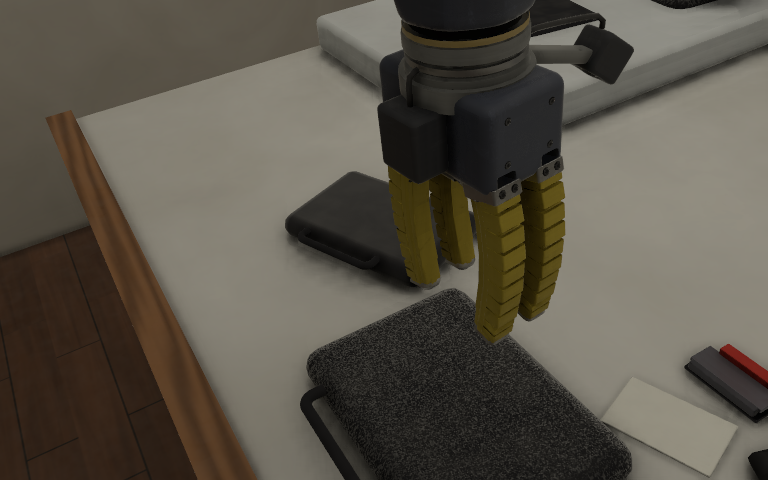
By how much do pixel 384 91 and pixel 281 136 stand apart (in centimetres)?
90.1

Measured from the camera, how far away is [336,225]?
3.207 ft

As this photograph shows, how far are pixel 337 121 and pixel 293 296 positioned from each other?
47.0 centimetres

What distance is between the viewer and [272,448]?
0.736m

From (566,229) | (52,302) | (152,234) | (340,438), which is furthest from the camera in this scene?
(52,302)

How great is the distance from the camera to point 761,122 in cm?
115.4

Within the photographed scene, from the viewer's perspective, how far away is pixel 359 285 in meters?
0.927

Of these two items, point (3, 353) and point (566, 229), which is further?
point (3, 353)

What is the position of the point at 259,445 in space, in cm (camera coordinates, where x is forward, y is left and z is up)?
(74.1, 12.8, -21.2)

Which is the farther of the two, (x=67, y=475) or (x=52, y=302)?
(x=52, y=302)

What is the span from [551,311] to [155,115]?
89.0 centimetres

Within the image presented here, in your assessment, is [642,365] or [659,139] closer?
[642,365]

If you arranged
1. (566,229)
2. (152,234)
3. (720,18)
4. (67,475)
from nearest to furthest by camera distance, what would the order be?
(566,229)
(152,234)
(720,18)
(67,475)

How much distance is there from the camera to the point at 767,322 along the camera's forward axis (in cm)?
81.0

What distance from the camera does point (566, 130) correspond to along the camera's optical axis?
119.2 centimetres

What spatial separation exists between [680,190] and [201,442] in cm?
73.1

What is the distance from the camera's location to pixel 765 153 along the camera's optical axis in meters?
1.082

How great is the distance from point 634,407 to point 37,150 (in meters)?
2.066

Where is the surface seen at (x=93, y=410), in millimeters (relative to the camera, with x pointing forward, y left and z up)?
(1784, 721, -423)

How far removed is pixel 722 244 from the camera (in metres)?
0.924

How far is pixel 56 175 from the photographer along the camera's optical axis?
2.310 m

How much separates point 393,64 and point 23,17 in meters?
2.029

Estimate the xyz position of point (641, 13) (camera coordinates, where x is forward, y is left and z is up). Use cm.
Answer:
(136.6, -48.9, 43.0)
